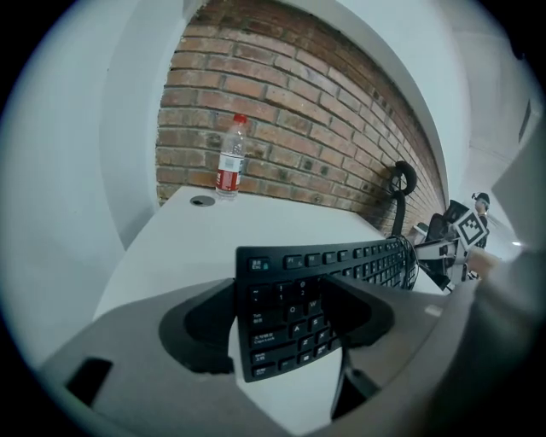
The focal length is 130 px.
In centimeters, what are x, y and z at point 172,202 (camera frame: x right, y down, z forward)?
(-25.8, -3.5, 27.0)

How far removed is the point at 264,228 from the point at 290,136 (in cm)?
30.5

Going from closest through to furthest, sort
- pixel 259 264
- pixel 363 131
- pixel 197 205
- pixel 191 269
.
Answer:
pixel 259 264
pixel 191 269
pixel 197 205
pixel 363 131

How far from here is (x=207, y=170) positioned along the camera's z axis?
0.360 metres

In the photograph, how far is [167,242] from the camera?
0.573 ft

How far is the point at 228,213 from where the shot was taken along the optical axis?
30.0cm

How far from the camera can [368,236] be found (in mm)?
415

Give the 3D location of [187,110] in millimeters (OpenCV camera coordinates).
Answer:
(-248, -296, 254)

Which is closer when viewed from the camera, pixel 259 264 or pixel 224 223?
pixel 259 264

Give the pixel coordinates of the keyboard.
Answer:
(290, 316)

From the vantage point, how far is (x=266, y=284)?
0.321 ft

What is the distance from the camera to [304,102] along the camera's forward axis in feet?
1.067

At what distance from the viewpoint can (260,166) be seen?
1.314 ft

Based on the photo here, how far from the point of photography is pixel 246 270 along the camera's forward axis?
3.81 inches

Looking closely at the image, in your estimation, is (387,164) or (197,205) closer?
(197,205)

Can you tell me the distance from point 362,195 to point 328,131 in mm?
387

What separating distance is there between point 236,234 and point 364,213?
742mm

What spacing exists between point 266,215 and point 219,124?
29.6cm
